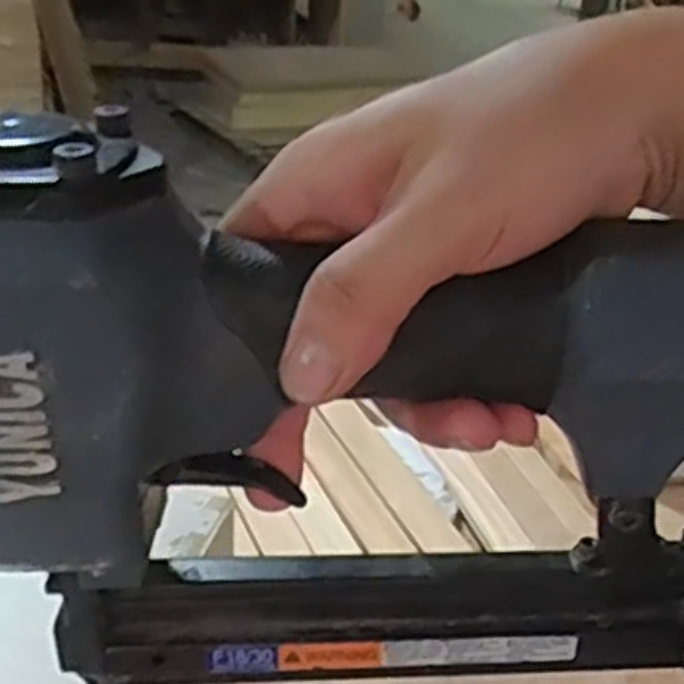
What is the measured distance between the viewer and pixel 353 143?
0.735ft

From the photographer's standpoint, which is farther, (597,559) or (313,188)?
(597,559)

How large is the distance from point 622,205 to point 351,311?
0.08 meters

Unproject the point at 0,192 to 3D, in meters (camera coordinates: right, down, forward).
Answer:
(-0.069, -0.030, 0.208)

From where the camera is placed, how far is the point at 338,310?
21.3cm

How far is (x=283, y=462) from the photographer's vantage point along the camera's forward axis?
27.0 centimetres

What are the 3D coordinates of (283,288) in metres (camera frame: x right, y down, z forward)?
(-0.013, -0.012, 0.229)

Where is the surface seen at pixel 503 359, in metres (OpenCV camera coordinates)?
(0.041, 0.004, 0.238)

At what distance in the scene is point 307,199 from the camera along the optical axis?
0.23 metres

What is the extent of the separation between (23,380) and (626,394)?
0.450ft

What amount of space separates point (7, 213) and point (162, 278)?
0.03 metres

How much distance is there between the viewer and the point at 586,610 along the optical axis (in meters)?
0.28

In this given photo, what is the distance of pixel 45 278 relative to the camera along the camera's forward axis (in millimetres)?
210

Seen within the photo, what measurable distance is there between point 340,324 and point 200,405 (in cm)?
4.6

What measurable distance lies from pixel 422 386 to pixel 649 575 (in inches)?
3.91

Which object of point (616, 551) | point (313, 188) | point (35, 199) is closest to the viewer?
point (35, 199)

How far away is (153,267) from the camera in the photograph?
22.1 centimetres

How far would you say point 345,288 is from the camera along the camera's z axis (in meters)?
0.21

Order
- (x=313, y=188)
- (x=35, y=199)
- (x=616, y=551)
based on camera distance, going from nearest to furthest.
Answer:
(x=35, y=199) < (x=313, y=188) < (x=616, y=551)

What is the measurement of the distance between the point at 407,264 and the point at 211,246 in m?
0.05

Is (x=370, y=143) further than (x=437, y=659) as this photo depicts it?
No

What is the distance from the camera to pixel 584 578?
0.28 meters

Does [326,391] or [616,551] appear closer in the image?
[326,391]
